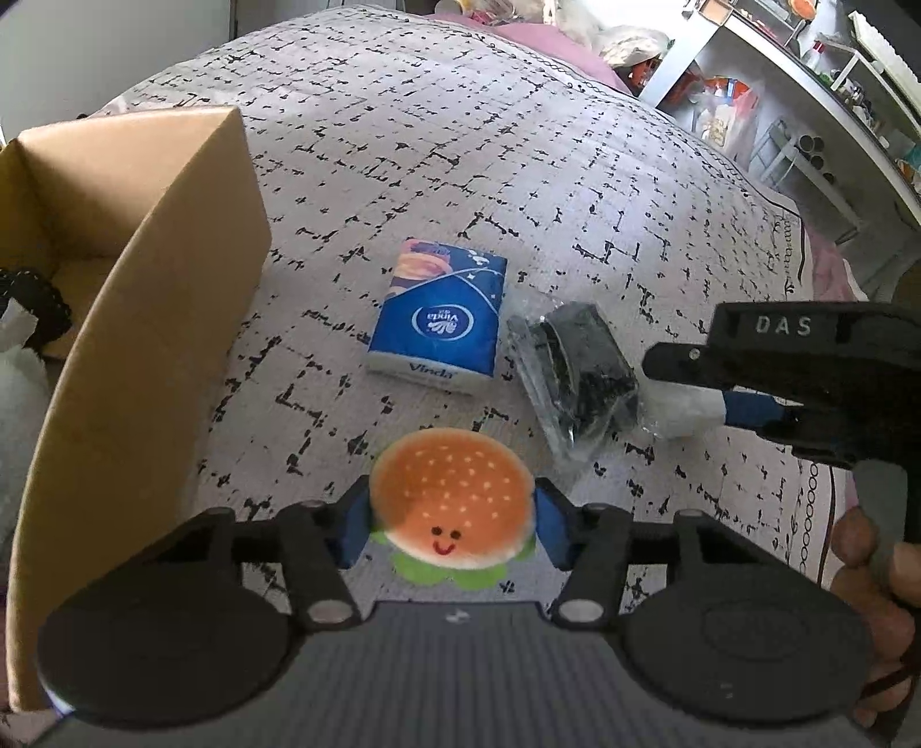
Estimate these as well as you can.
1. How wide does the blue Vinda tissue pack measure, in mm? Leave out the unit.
48
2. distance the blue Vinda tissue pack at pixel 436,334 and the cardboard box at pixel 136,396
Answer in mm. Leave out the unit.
111
